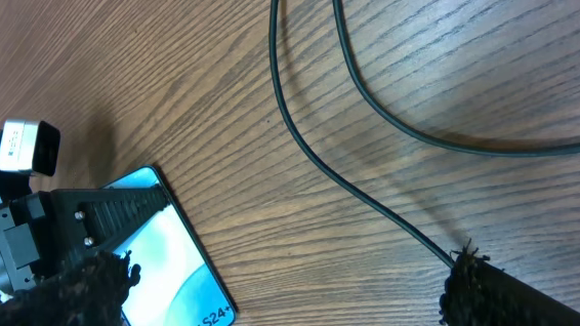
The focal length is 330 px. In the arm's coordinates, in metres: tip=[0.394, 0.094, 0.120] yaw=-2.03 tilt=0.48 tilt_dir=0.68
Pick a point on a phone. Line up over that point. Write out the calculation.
Phone: pixel (178, 302)
Where the gripper would land: (380, 161)
Error right in the picture ≈ -0.170 m
Error up in the picture ≈ -0.155 m
Picture right, in the arm's axes = (cos(yaw), sin(yaw)) = (cos(-2.03), sin(-2.03)) = (-0.443, -0.896)
Picture up, in the arm's axes = (-sin(yaw), cos(yaw)) = (0.896, -0.443)
Move = error right × picture right + error up × picture up = -0.170 × (-0.443, -0.896) + (-0.155) × (0.896, -0.443) = (-0.064, 0.221) m
Target = tip + move = (0.394, 0.094) + (-0.064, 0.221) = (0.330, 0.315) m
Length of the move = √((-0.064)² + 0.221²) = 0.230 m
Lined up to begin with (within 0.02 m)? 0.230 ≥ 0.02, so no
